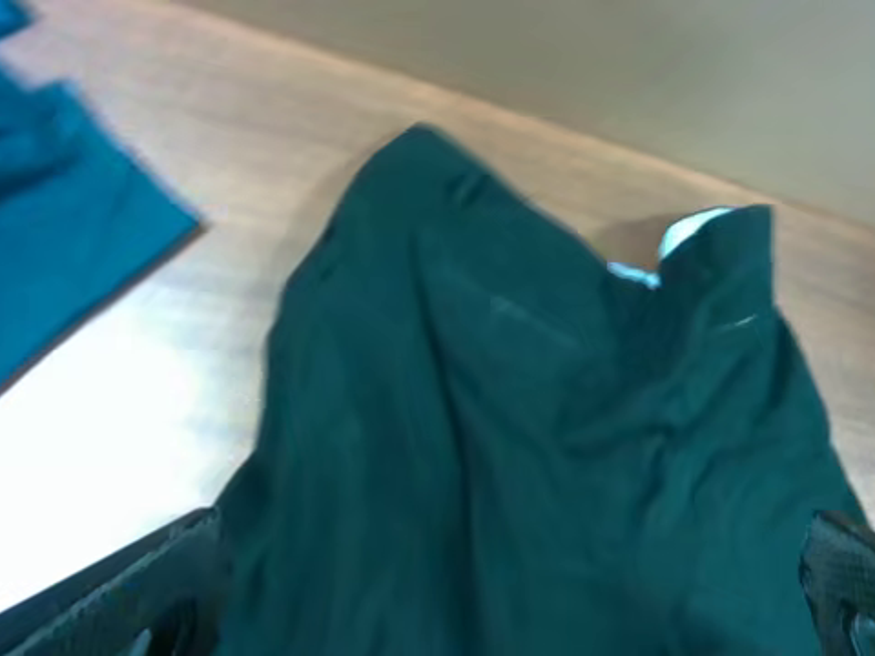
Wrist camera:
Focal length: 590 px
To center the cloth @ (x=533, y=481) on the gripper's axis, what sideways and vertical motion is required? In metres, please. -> right by 0.008m; down by 0.194m
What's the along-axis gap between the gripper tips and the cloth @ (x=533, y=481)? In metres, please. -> 0.240m
